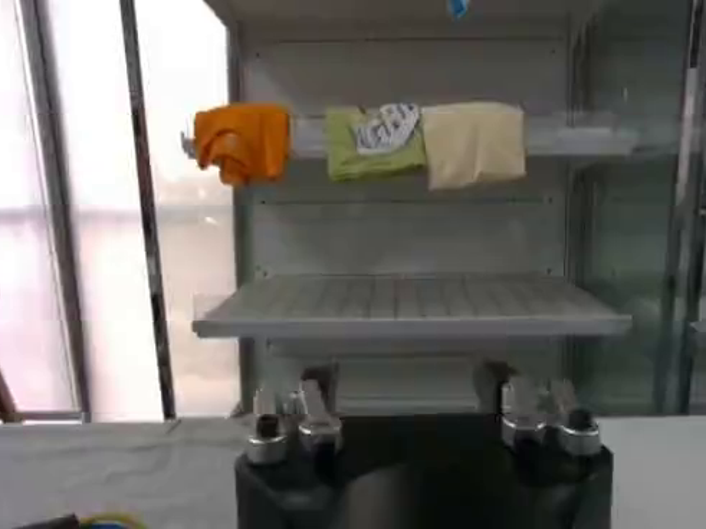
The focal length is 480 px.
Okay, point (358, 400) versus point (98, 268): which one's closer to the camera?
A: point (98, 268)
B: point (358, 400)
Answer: B
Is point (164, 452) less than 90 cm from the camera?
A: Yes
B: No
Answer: A
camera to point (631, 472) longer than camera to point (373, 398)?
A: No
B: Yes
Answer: A
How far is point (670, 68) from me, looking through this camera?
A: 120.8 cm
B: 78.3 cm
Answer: B
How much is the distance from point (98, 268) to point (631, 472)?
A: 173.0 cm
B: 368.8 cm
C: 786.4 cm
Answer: A
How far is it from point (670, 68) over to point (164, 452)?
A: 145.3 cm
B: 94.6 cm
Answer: B
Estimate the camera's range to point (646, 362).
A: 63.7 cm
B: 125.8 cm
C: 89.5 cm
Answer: C
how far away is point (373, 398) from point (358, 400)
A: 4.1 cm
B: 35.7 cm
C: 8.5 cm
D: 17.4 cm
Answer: A
